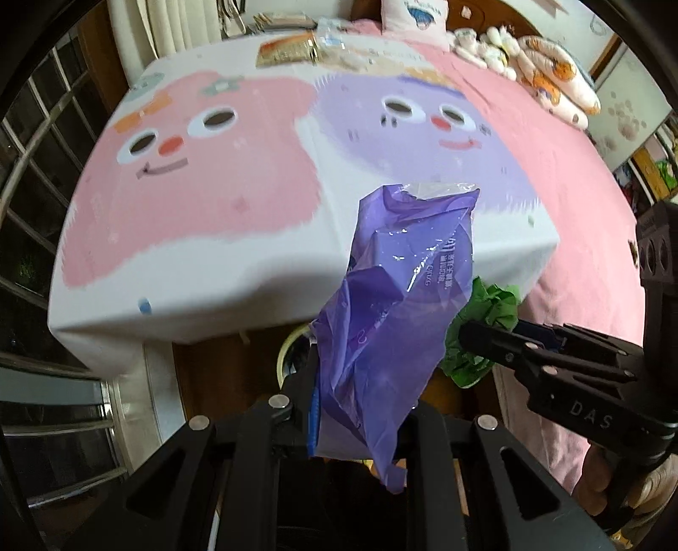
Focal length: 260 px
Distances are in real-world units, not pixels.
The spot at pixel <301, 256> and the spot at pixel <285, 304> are 4.3cm apart.
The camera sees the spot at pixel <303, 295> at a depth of 21.4cm.
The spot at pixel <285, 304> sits 21.9cm from the camera.
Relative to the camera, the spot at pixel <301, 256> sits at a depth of 21.0cm.
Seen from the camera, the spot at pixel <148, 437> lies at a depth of 40.4cm.
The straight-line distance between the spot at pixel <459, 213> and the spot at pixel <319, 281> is 13.5cm.
